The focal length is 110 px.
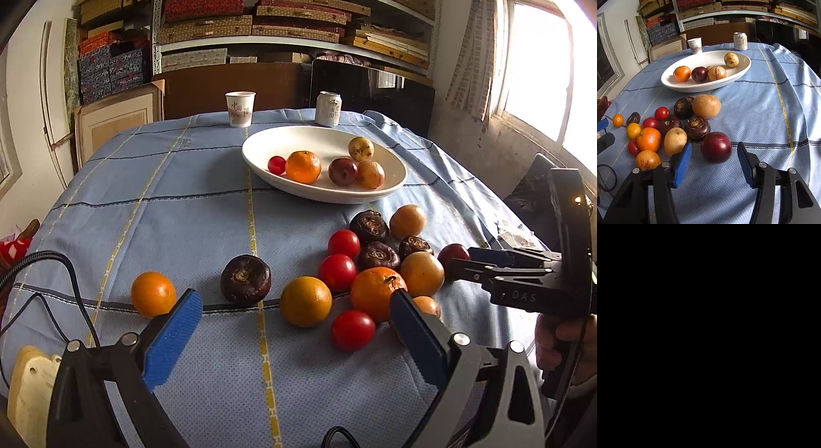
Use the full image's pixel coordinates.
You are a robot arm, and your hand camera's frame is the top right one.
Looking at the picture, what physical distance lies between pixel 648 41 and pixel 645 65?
430mm

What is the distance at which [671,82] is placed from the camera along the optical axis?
0.895 feet

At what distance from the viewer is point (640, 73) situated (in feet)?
1.644

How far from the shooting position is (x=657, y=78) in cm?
36.9

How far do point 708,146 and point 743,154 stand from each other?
1.71 inches

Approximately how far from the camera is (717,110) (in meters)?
0.164

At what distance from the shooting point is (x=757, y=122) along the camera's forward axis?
0.158 metres

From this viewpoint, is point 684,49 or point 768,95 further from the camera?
point 684,49

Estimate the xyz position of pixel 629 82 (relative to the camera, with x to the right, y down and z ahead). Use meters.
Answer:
(-0.444, -0.169, 0.452)

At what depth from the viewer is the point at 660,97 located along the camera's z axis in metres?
0.264

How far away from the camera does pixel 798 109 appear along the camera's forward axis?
0.143m

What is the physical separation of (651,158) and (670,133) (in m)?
0.045

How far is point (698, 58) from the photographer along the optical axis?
0.363 m

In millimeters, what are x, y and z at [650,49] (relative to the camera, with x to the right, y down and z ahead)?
(-909, -971, 1255)

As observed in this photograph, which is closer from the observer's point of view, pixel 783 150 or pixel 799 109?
pixel 783 150

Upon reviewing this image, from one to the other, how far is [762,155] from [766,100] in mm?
114
